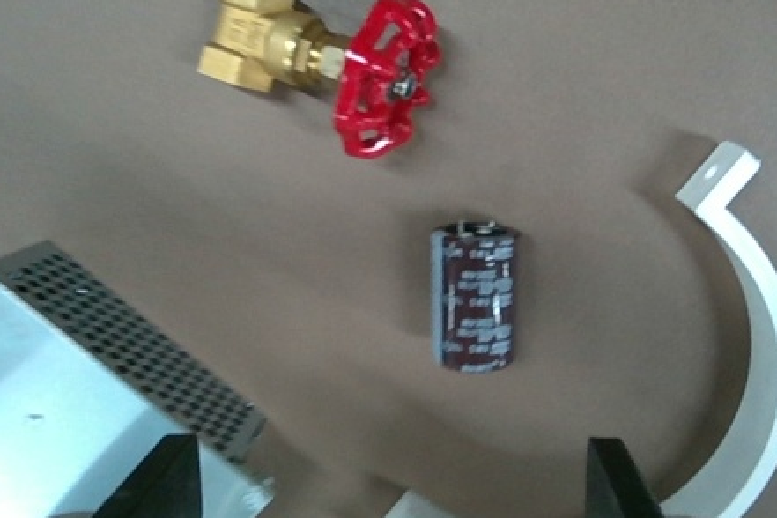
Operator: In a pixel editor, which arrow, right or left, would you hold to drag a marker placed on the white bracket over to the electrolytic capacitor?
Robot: Left.
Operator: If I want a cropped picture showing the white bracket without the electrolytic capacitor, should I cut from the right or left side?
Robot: Left.
